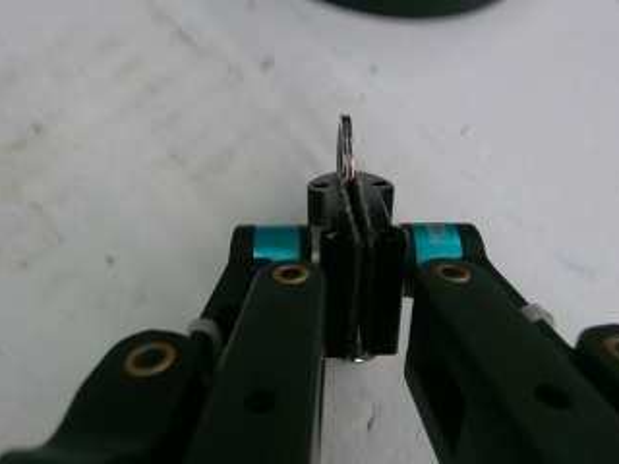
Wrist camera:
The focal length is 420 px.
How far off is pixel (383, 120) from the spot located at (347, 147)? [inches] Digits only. 1.6
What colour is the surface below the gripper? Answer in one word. White
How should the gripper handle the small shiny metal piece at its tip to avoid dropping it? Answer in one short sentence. Keep the jaws firmly closed on it until it is over the place where it should be released.
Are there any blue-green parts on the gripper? Yes, there is a blue-green band on each side of the jaws.
